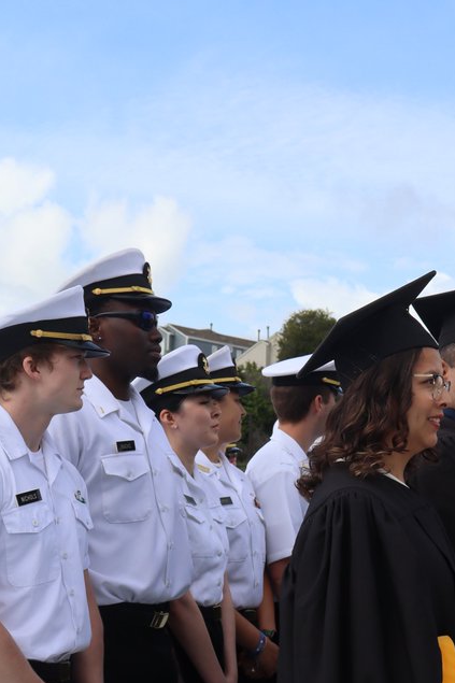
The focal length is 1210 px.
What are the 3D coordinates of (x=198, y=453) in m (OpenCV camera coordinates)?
(-0.13, 0.51, 5.53)

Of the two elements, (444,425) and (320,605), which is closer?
(320,605)

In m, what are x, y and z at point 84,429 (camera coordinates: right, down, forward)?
(-0.46, 0.28, 3.89)

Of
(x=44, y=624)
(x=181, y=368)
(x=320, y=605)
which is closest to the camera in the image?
(x=320, y=605)

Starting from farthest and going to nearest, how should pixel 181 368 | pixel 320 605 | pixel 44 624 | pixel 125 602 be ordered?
pixel 181 368 > pixel 125 602 > pixel 44 624 > pixel 320 605

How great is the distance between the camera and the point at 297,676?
2.72 meters

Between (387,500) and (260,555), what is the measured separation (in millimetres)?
2682

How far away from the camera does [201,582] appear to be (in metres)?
4.52

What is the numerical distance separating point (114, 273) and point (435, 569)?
1.77 meters

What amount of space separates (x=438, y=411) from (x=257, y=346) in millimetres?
52532

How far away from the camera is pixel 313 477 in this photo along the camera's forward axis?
118 inches

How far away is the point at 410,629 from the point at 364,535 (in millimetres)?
236

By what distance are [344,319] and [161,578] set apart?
49.1 inches

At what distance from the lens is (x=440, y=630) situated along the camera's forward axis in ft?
9.09

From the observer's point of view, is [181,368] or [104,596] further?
[181,368]

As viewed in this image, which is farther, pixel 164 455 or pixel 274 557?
pixel 274 557

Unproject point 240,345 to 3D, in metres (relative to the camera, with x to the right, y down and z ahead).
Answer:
(0.64, 0.22, 59.40)

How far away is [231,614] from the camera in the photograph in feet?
15.4

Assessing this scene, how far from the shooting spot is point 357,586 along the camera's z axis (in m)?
2.68

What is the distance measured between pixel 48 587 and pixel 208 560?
1381mm

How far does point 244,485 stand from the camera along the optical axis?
5.63 meters

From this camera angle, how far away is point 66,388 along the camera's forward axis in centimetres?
340

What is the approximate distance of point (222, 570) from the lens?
4.63 m
